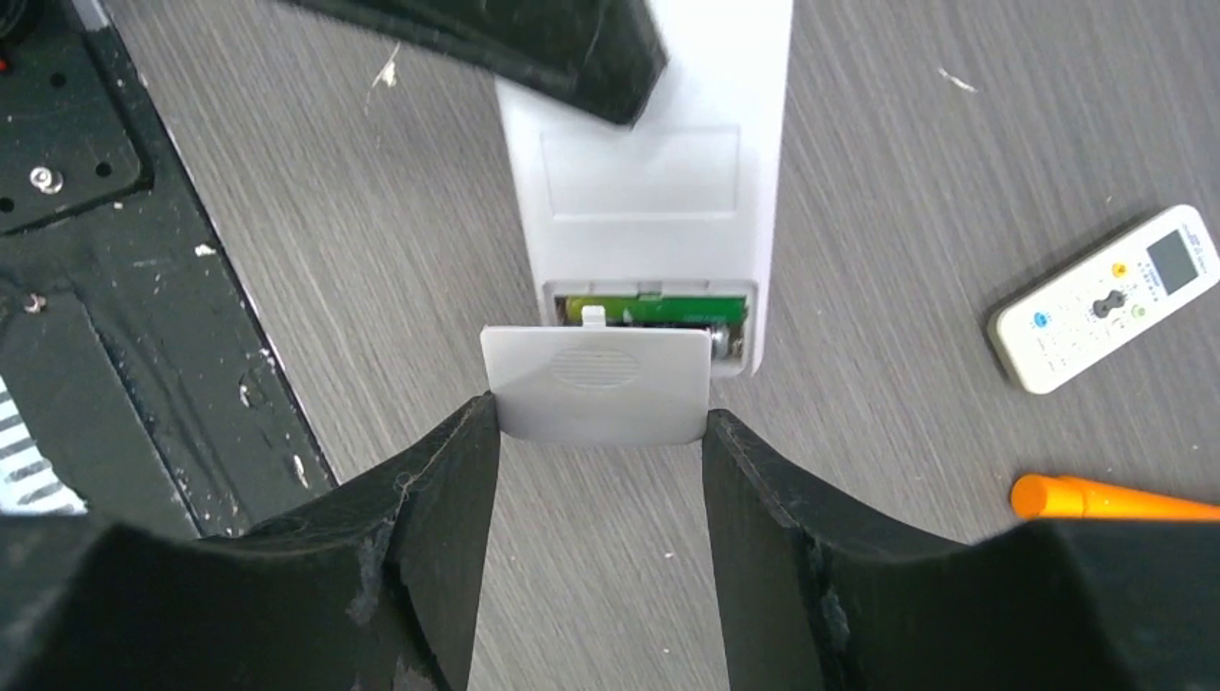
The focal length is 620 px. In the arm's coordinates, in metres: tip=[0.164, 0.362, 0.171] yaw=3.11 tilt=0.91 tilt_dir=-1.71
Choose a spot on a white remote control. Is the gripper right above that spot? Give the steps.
White remote control: at (1154, 269)
Spot straight below the gripper: (600, 417)
Error right in the image ≈ 0.310 m
Error up in the image ≈ 0.064 m
Image right, in the arm's axes = (cos(yaw), sin(yaw)) = (cos(3.11), sin(3.11)) = (-1.000, 0.032)
Image up, in the arm's axes = (-sin(yaw), cos(yaw)) = (-0.032, -1.000)
Move = error right × image right + error up × image up = 0.310 × (-1.000, 0.032) + 0.064 × (-0.032, -1.000) = (-0.312, -0.054) m
Goal = tip + move = (0.164, 0.362) + (-0.312, -0.054) = (-0.148, 0.308) m
Distance to move = √((-0.312)² + (-0.054)²) = 0.317 m
Lined up (within 0.02 m)? 0.317 ≥ 0.02, so no
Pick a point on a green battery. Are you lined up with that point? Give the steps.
Green battery: at (646, 308)
Spot straight below the gripper: (600, 417)
Error right in the image ≈ 0.008 m
Error up in the image ≈ 0.025 m
Image right, in the arm's axes = (cos(yaw), sin(yaw)) = (cos(3.11), sin(3.11)) = (-1.000, 0.032)
Image up, in the arm's axes = (-sin(yaw), cos(yaw)) = (-0.032, -1.000)
Move = error right × image right + error up × image up = 0.008 × (-1.000, 0.032) + 0.025 × (-0.032, -1.000) = (-0.009, -0.025) m
Goal = tip + move = (0.164, 0.362) + (-0.009, -0.025) = (0.155, 0.337) m
Distance to move = √((-0.009)² + (-0.025)²) = 0.027 m
Lined up (within 0.02 m)? 0.027 ≥ 0.02, so no
